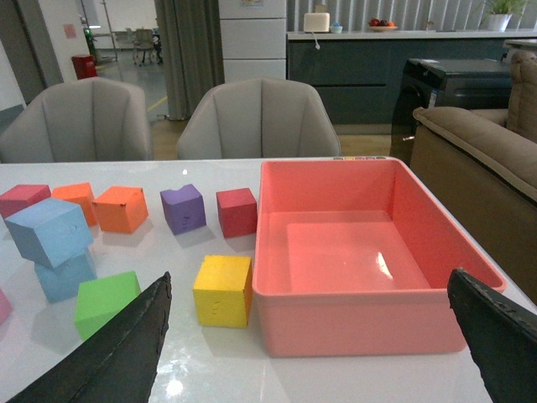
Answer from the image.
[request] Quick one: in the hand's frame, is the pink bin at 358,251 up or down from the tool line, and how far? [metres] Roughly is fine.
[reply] 0.26 down
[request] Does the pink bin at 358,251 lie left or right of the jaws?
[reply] right
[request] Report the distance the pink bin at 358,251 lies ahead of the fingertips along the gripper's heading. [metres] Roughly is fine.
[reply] 0.34
